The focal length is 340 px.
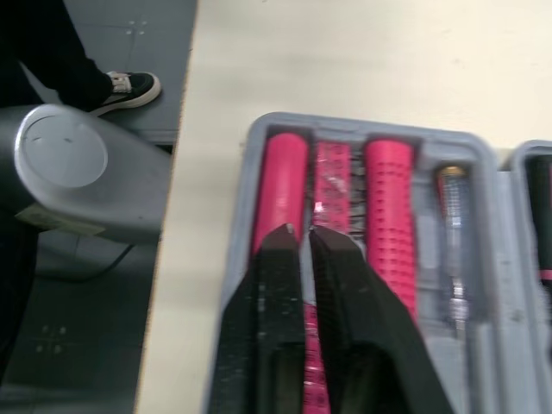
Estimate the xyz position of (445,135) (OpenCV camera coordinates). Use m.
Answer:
(0.081, -0.036, 0.162)

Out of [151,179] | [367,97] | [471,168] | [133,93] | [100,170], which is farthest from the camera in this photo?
[133,93]

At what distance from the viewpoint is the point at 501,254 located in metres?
0.14

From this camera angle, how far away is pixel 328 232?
0.09 metres

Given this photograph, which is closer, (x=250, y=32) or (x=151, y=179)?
(x=250, y=32)

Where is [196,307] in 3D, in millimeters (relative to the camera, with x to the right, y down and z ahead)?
(-37, 45, 156)

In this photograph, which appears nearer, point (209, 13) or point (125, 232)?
point (209, 13)

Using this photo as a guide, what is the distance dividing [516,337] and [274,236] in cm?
11.4

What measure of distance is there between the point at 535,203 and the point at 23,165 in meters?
0.29

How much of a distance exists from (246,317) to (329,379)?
0.02 meters

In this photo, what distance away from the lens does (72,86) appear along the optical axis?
0.86m

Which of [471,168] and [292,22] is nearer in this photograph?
[471,168]

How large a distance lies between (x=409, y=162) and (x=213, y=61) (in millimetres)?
131

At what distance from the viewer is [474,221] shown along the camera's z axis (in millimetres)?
152

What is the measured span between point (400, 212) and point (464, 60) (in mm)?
121

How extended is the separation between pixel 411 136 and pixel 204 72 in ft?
0.41

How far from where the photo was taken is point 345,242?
0.269 ft

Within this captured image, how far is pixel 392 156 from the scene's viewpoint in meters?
0.16

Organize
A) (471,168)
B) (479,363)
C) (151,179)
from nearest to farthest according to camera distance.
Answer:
(479,363) → (471,168) → (151,179)

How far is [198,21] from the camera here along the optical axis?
219mm

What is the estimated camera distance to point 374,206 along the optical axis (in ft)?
0.50

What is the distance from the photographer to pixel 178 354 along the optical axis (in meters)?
0.15

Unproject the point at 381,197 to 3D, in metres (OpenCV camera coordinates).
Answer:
(0.047, -0.006, 0.153)
